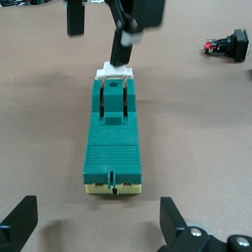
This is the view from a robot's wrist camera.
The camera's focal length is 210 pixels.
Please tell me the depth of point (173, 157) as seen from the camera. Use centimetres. 20
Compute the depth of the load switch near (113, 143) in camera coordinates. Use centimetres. 17
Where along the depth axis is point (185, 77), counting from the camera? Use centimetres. 30
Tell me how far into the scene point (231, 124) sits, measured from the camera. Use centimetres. 23
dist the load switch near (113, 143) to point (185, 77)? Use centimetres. 18
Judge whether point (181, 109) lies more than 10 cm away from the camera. yes
